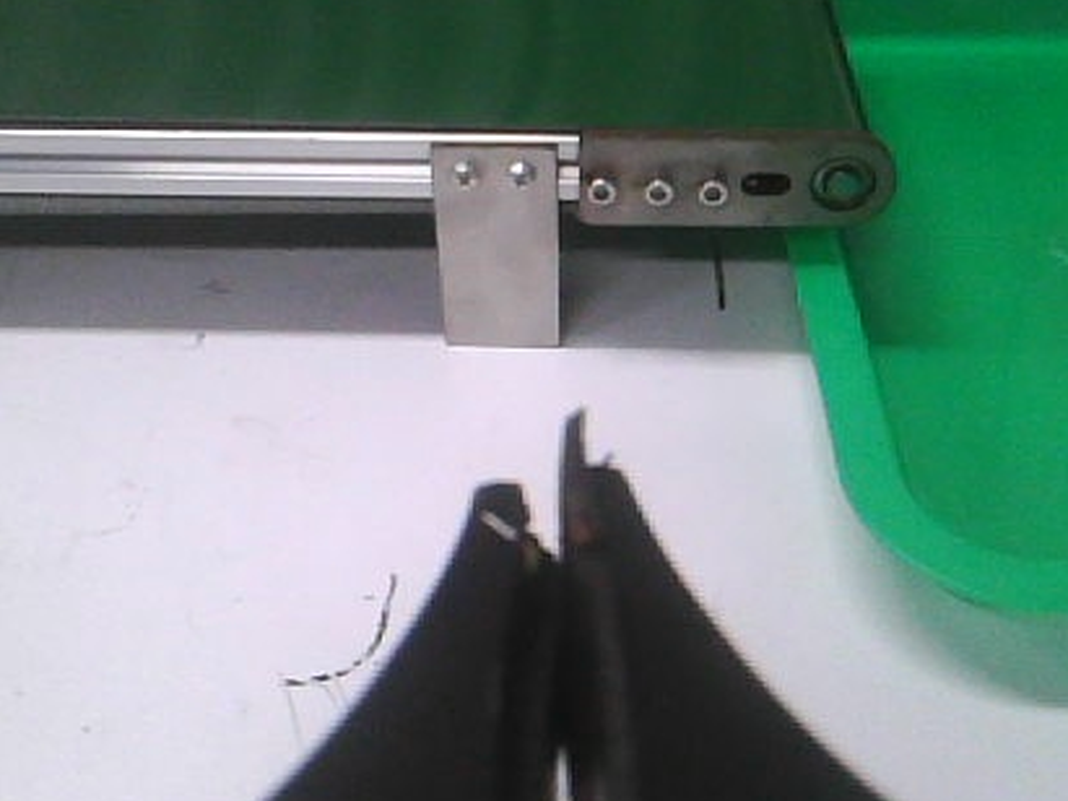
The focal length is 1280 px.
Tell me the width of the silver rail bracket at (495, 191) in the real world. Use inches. roughly 1.3 inches
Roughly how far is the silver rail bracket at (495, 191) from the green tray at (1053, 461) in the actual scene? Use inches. Around 6.2 inches, point to point.
